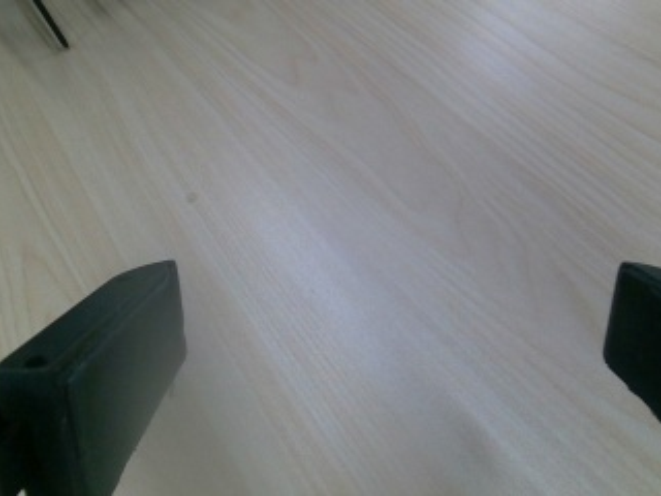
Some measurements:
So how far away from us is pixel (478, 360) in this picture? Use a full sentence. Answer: Pixel (478, 360) is at a depth of 17.5cm.
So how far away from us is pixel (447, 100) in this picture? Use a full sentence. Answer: Pixel (447, 100) is at a depth of 24.7cm.
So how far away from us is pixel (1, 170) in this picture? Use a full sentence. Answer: Pixel (1, 170) is at a depth of 25.4cm.
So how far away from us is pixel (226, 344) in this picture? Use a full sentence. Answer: Pixel (226, 344) is at a depth of 19.0cm.
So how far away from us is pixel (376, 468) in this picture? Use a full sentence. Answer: Pixel (376, 468) is at a depth of 16.0cm.
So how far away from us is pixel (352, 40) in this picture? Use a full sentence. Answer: Pixel (352, 40) is at a depth of 28.1cm.
